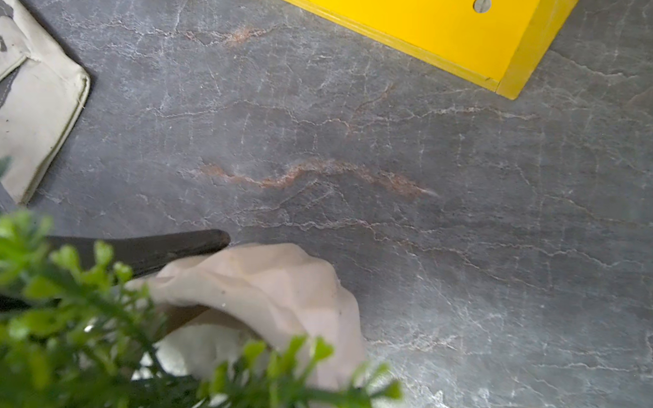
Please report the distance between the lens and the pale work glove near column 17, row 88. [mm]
~308 millimeters
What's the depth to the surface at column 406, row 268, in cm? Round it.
~21 centimeters
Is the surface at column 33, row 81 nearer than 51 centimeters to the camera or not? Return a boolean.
true
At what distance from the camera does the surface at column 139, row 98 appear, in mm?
~276 millimeters
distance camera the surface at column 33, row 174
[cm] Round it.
~29 centimeters
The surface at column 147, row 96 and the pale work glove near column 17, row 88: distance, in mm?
~144 millimeters
